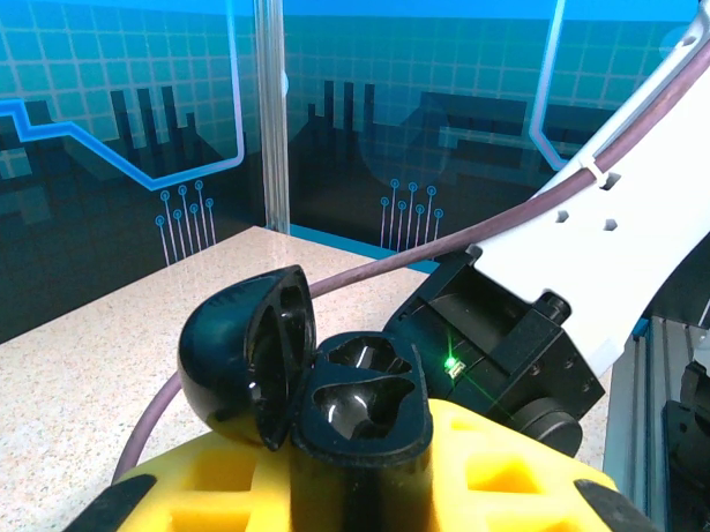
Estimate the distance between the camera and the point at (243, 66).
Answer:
32.7 in
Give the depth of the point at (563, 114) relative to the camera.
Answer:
25.8 in
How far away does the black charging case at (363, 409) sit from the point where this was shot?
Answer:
3.1 in
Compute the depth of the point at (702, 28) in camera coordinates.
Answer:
7.4 in
